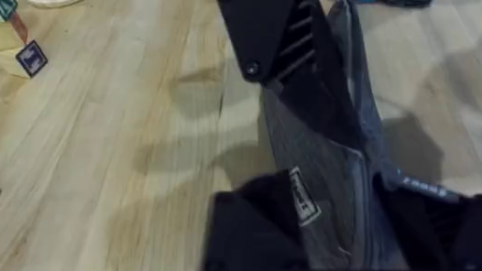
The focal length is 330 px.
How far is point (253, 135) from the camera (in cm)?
30.3
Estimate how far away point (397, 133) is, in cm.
30.4
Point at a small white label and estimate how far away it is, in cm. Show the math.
Location: (308, 209)
Edge pixels: (299, 169), (311, 222)
Size in the image = √((311 − 299)² + (222 − 169)²) = 54 px
Actual size ≈ 3.4 cm
Depth = focal length × actual size / size in the image = 330 × 3.4 / 54 = 20.8 cm
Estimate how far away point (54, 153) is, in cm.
29.5
